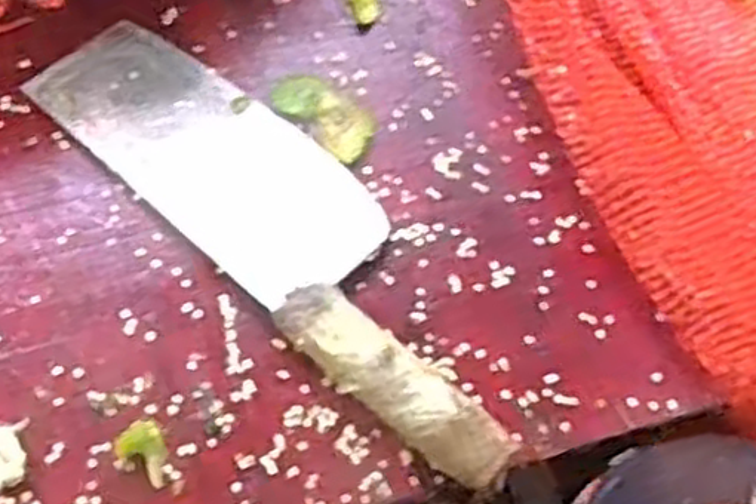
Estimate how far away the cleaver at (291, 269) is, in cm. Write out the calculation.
Edge pixels: (85, 44), (525, 459)
Actual span: about 31.0 cm
Span in the image = sqrt((525 - 85)^2 + (459 - 44)^2) = 605 px
Focal length: about 1020 px
Depth = focal length * actual span / span in the image = 1020 * 31.0 / 605 = 52.3 cm
